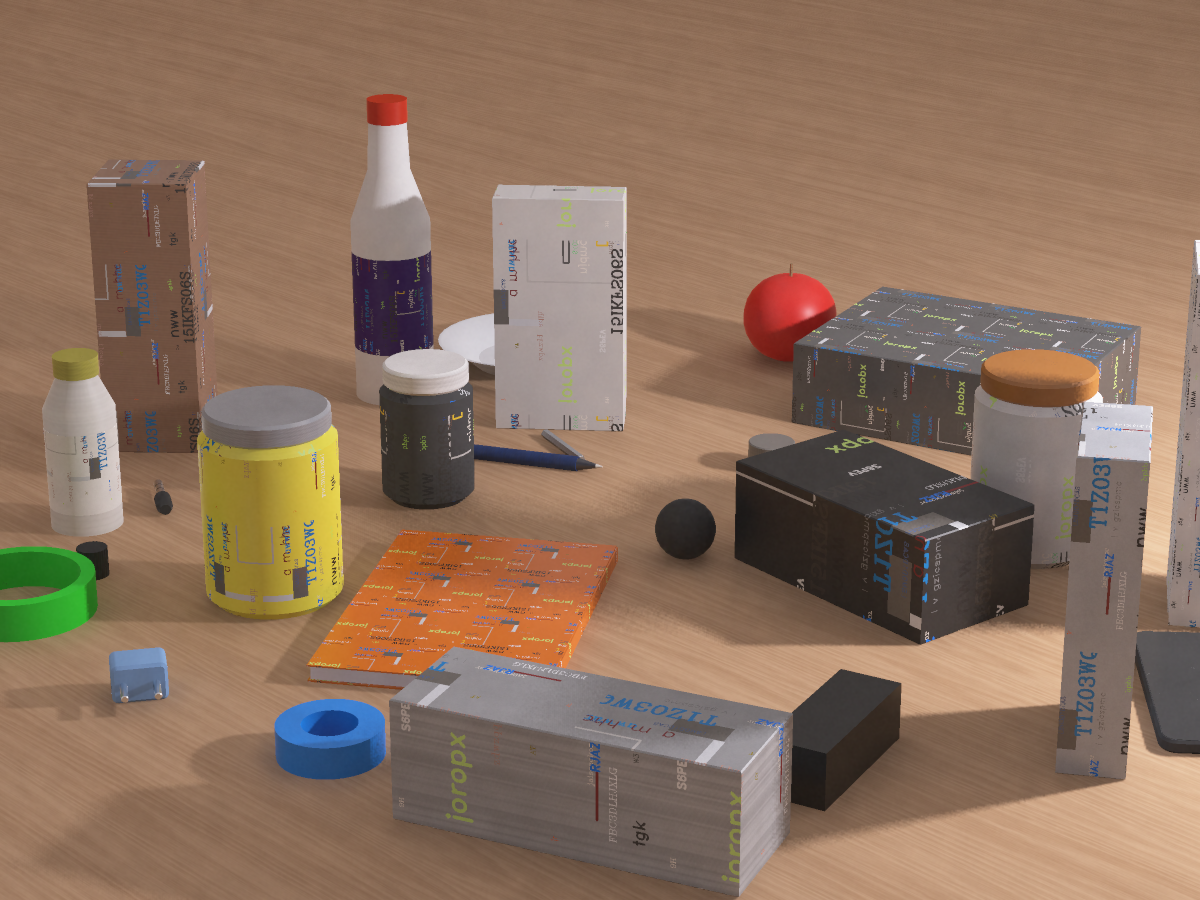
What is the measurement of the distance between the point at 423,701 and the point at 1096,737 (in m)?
0.366

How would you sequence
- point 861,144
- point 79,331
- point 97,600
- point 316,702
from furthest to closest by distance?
point 861,144 > point 79,331 > point 97,600 > point 316,702

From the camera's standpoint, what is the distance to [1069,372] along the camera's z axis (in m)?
1.666

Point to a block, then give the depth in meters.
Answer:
(841, 735), 1.392 meters

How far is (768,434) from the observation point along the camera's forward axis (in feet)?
6.113

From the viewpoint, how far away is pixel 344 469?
1858mm

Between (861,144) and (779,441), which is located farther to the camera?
(861,144)

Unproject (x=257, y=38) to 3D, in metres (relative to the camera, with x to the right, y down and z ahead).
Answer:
(-0.429, -0.515, 3.264)

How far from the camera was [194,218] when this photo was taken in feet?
6.066

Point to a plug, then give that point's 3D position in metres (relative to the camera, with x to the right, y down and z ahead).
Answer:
(162, 498), at (-0.298, 0.033, 1.776)

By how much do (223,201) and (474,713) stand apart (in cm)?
129.6

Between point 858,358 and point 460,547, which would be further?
point 858,358

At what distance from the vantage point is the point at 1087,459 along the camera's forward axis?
135.8cm

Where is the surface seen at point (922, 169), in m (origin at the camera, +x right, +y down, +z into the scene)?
(0.328, -0.285, 2.650)

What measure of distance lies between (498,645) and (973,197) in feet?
3.742

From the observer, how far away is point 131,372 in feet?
6.131

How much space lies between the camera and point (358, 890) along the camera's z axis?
4.292 ft

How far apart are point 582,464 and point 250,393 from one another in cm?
30.6

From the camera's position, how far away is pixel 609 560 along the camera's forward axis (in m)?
1.677
